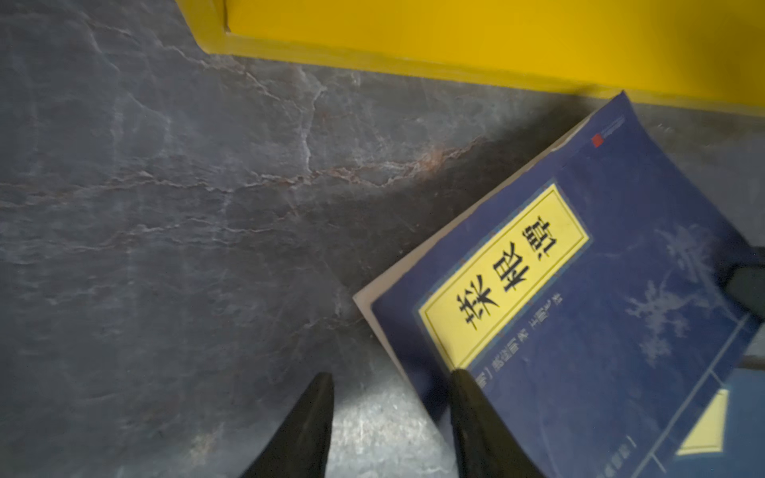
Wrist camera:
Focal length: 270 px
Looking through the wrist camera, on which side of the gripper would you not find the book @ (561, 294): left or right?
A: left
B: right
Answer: A
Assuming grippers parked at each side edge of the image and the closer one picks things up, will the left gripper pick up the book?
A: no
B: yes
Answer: A
